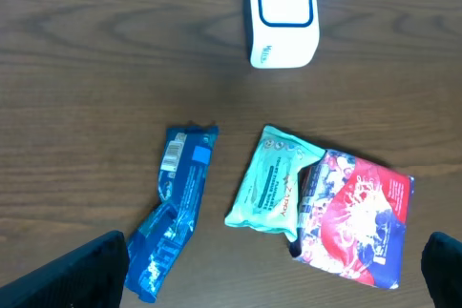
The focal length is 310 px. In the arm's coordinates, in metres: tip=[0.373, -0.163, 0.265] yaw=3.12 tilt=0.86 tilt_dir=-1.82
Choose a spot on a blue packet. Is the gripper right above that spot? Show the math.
Blue packet: pixel (161, 236)
Where the gripper would land: (208, 255)
Offset right in the image ≈ -0.049 m
Offset up in the image ≈ 0.018 m
Image right, in the arm's axes = (cos(yaw), sin(yaw)) = (cos(3.12), sin(3.12)) = (-1.000, 0.022)
Image up, in the arm's axes = (-sin(yaw), cos(yaw)) = (-0.022, -1.000)
Move = offset right · image right + offset up · image up = -0.049 · (-1.000, 0.022) + 0.018 · (-0.022, -1.000) = (0.049, -0.019) m
Target = tip + move = (0.373, -0.163) + (0.049, -0.019) = (0.422, -0.182) m
Distance to move = √(0.049² + (-0.019)²) = 0.053 m
Lined up (within 0.02 m)? 0.053 ≥ 0.02, so no
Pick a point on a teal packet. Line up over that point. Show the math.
Teal packet: pixel (265, 212)
Where the gripper would land: (208, 255)
Offset right in the image ≈ 0.055 m
Offset up in the image ≈ 0.046 m
Image right, in the arm's axes = (cos(yaw), sin(yaw)) = (cos(3.12), sin(3.12)) = (-1.000, 0.022)
Image up, in the arm's axes = (-sin(yaw), cos(yaw)) = (-0.022, -1.000)
Move = offset right · image right + offset up · image up = 0.055 · (-1.000, 0.022) + 0.046 · (-0.022, -1.000) = (-0.056, -0.045) m
Target = tip + move = (0.373, -0.163) + (-0.056, -0.045) = (0.317, -0.208) m
Distance to move = √((-0.056)² + (-0.045)²) = 0.072 m
Lined up to begin with (within 0.02 m)? 0.072 ≥ 0.02, so no
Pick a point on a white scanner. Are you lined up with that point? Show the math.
White scanner: pixel (284, 35)
Where the gripper would land: (208, 255)
Offset right in the image ≈ 0.065 m
Offset up in the image ≈ 0.258 m
Image right, in the arm's axes = (cos(yaw), sin(yaw)) = (cos(3.12), sin(3.12)) = (-1.000, 0.022)
Image up, in the arm's axes = (-sin(yaw), cos(yaw)) = (-0.022, -1.000)
Move = offset right · image right + offset up · image up = 0.065 · (-1.000, 0.022) + 0.258 · (-0.022, -1.000) = (-0.071, -0.257) m
Target = tip + move = (0.373, -0.163) + (-0.071, -0.257) = (0.302, -0.420) m
Distance to move = √((-0.071)² + (-0.257)²) = 0.267 m
Lined up (within 0.02 m)? 0.267 ≥ 0.02, so no
